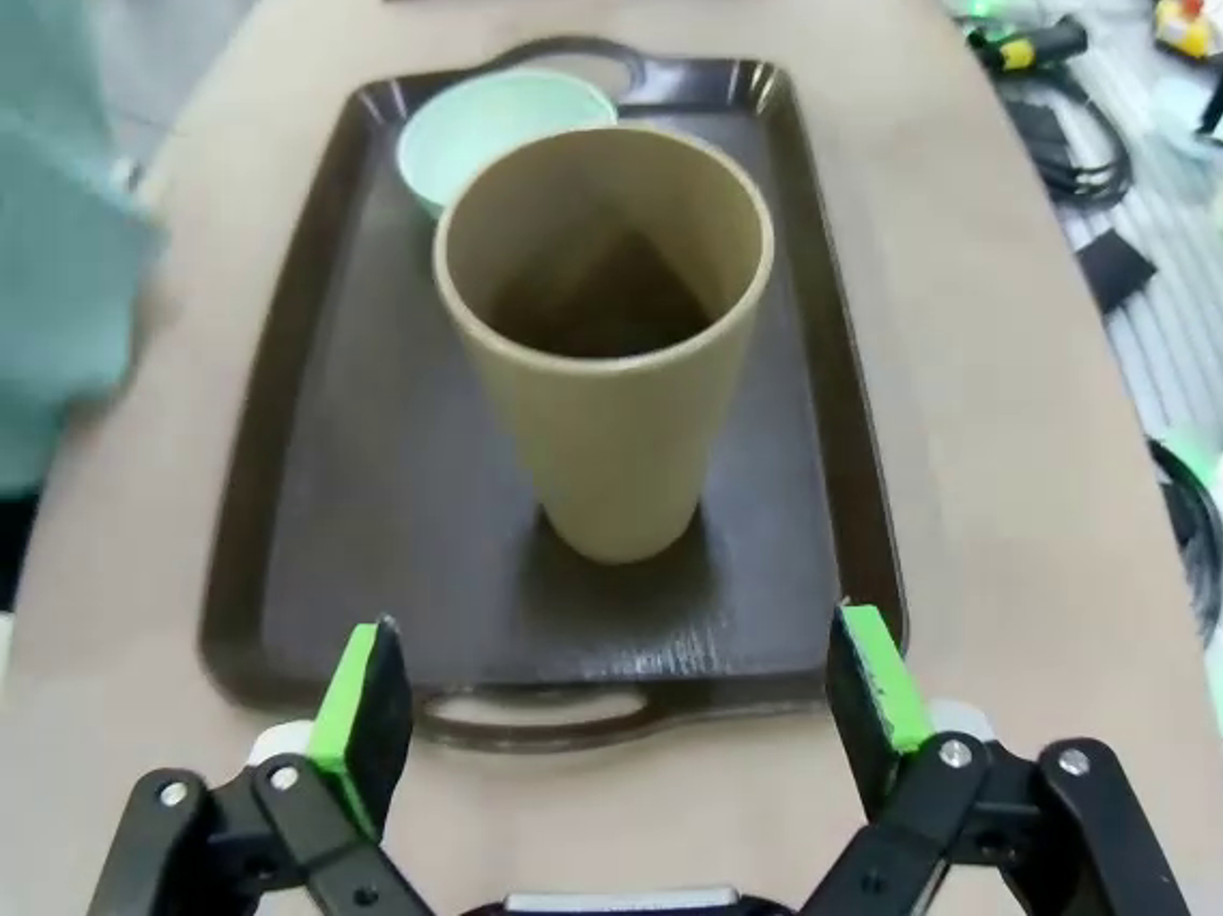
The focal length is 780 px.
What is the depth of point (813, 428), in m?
0.353
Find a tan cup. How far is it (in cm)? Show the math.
Location: (605, 261)
Edges: (549, 138), (706, 466)
Span in the image = sqrt((706 - 549)^2 + (466 - 138)^2) = 364 px
Real span ≈ 11.3 cm
Distance = focal length * real span / span in the image = 780 * 11.3 / 364 = 24.2 cm
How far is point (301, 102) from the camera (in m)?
0.491
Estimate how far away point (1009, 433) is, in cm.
35.8
